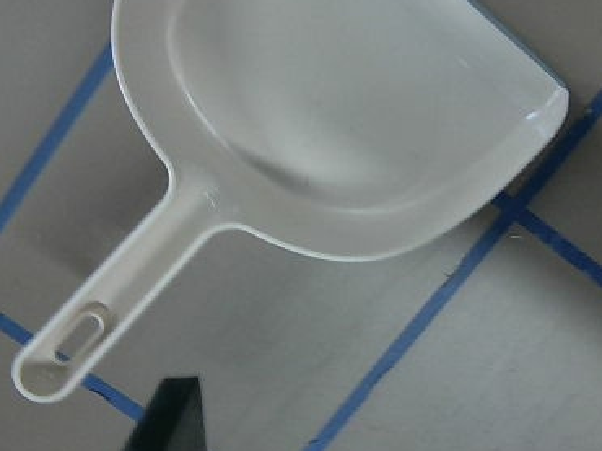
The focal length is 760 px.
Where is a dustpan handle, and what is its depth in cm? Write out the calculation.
Location: (64, 352)
Edges: (24, 395), (209, 192)
Apparent span = √((209 − 24)² + (395 − 192)²) = 275 px
Physical span ≈ 14.1 cm
Depth = focal length × physical span / apparent span = 760 × 14.1 / 275 = 39.0 cm
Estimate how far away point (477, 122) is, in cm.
43.0
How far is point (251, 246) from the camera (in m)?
0.451
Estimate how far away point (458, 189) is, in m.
0.435
